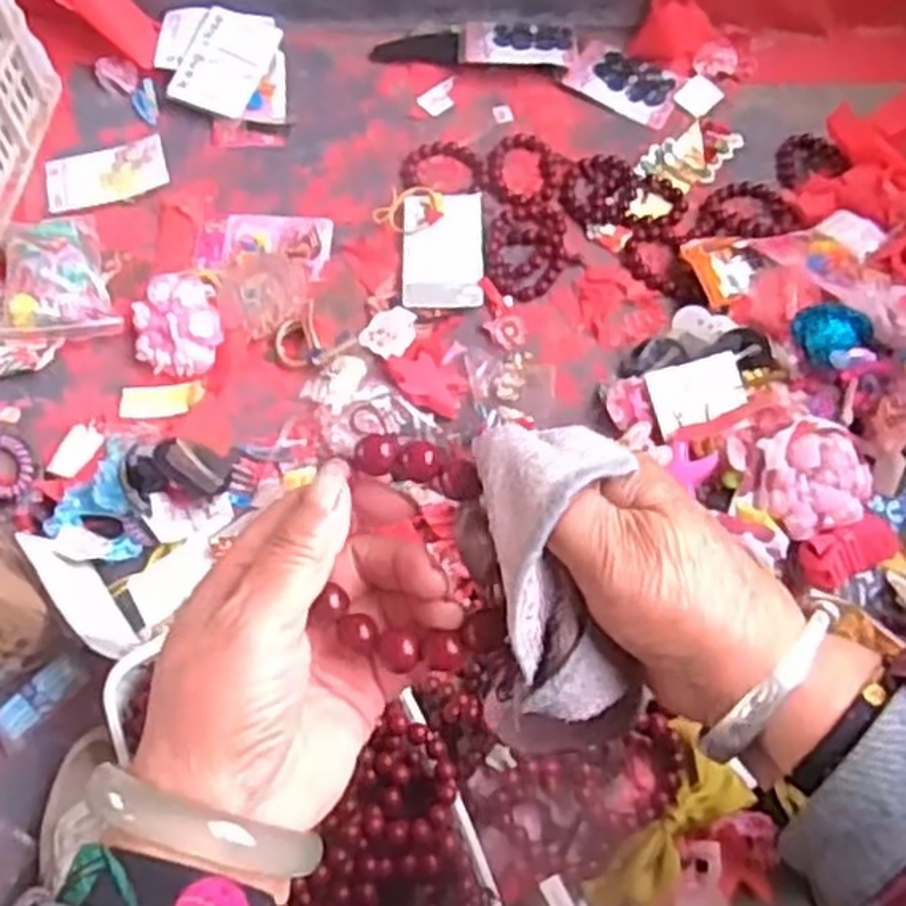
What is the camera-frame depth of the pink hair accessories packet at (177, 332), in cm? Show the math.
Edge pixels: (177, 272), (177, 378)
Physical size across the line of sight ≈ 10.1 cm
Size in the image = 378 − 272 = 106 px
Focal length ≈ 980 px
Distance = focal length × physical size / size in the image = 980 × 10.1 / 106 = 93.4 cm
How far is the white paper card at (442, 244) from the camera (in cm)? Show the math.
Edge pixels: (442, 194), (442, 310)
Physical size across the line of sight ≈ 11.7 cm
Size in the image = 310 − 194 = 116 px
Distance = focal length × physical size / size in the image = 980 × 11.7 / 116 = 98.8 cm
